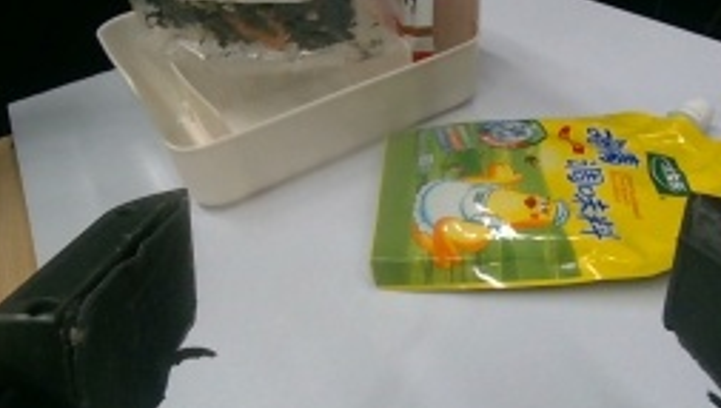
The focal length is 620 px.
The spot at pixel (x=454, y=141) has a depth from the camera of 37.0 cm.
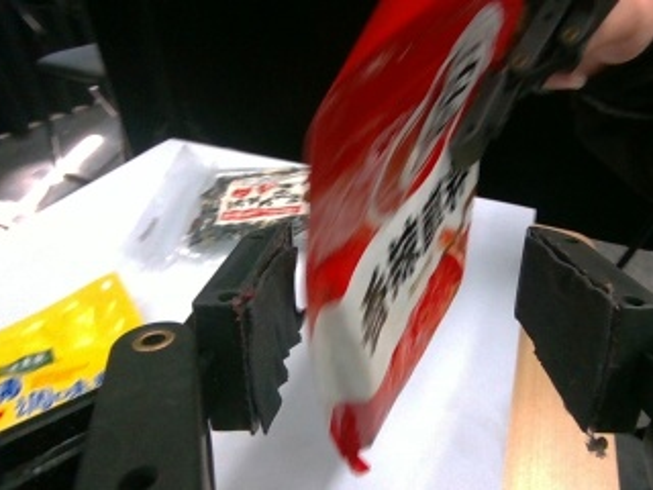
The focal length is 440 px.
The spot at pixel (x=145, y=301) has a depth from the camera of 38.5 cm.
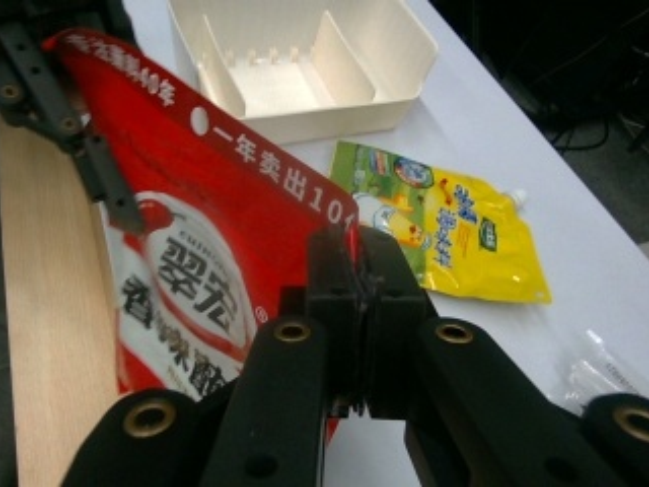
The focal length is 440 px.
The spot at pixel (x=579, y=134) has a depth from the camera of 170.3 cm.
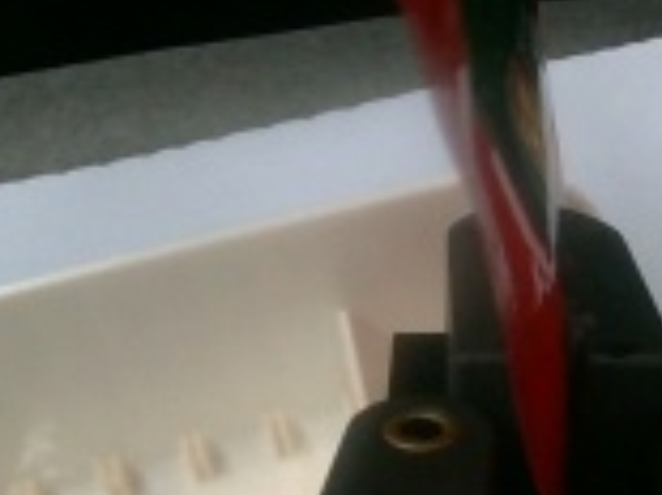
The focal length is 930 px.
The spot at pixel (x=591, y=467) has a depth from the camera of 7.6 cm.
